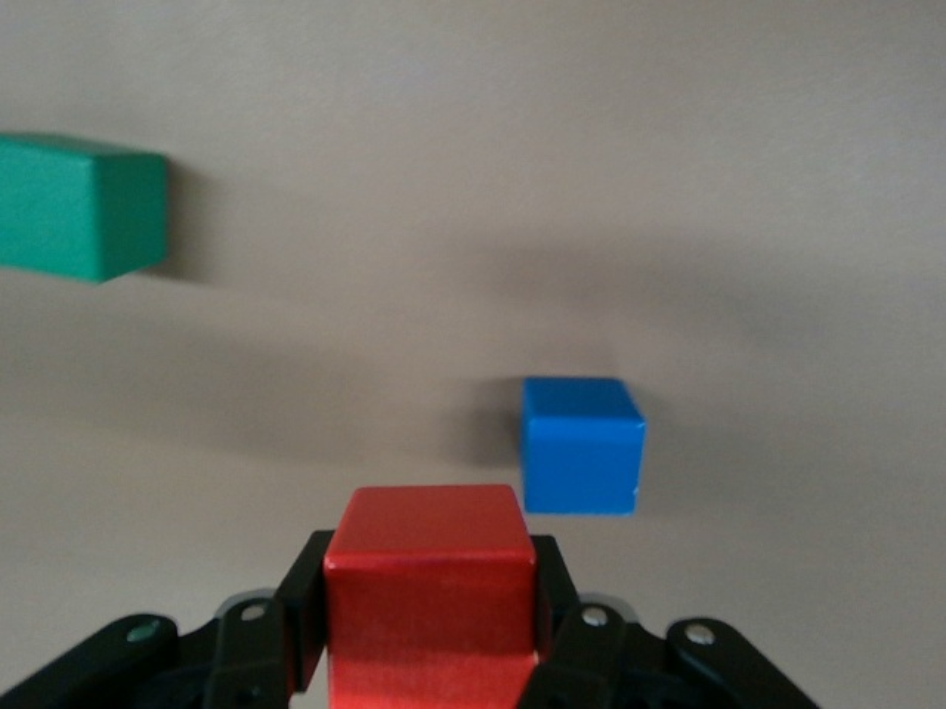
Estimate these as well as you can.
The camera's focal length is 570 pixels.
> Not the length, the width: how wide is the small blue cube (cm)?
5.1 cm
